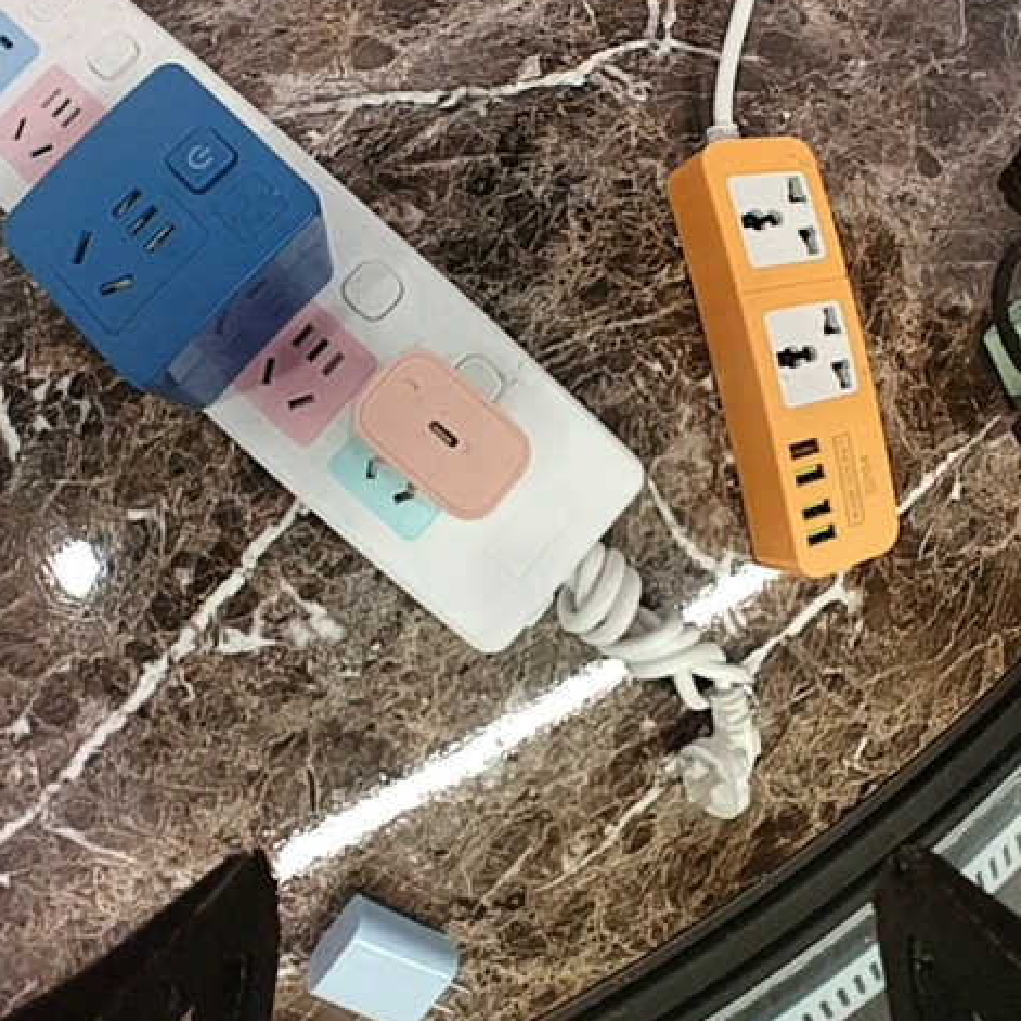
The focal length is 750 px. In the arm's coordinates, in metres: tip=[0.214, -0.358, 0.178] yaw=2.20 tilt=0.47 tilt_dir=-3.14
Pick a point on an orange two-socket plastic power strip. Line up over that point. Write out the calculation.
Orange two-socket plastic power strip: at (768, 269)
Going straight down, the gripper lands at: (446, 649)
Offset right in the picture ≈ 0.108 m
Offset up in the picture ≈ 0.128 m
Picture right, in the arm's axes = (cos(yaw), sin(yaw)) = (cos(2.20), sin(2.20)) = (-0.589, 0.808)
Picture up, in the arm's axes = (-sin(yaw), cos(yaw)) = (-0.808, -0.589)
Move = offset right × picture right + offset up × picture up = 0.108 × (-0.589, 0.808) + 0.128 × (-0.808, -0.589) = (-0.167, 0.012) m
Target = tip + move = (0.214, -0.358) + (-0.167, 0.012) = (0.047, -0.346) m
Distance to move = √((-0.167)² + 0.012²) = 0.167 m
Lined up before moving (within 0.02 m)? 0.167 ≥ 0.02, so no
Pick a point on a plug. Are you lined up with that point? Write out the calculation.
Plug: at (170, 235)
Going straight down, the gripper lands at: (446, 649)
Offset right in the picture ≈ -0.069 m
Offset up in the picture ≈ 0.114 m
Picture right, in the arm's axes = (cos(yaw), sin(yaw)) = (cos(2.20), sin(2.20)) = (-0.589, 0.808)
Picture up, in the arm's axes = (-sin(yaw), cos(yaw)) = (-0.808, -0.589)
Move = offset right × picture right + offset up × picture up = -0.069 × (-0.589, 0.808) + 0.114 × (-0.808, -0.589) = (-0.051, -0.123) m
Target = tip + move = (0.214, -0.358) + (-0.051, -0.123) = (0.163, -0.481) m
Distance to move = √((-0.051)² + (-0.123)²) = 0.133 m
Lined up (within 0.02 m)? 0.133 ≥ 0.02, so no
